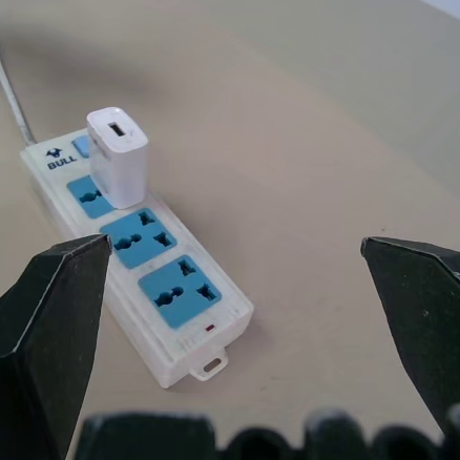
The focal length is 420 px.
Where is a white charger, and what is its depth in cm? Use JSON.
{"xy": [118, 149], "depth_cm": 22.2}
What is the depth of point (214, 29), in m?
0.505
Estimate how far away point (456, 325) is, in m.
0.070
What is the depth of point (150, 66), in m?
0.427
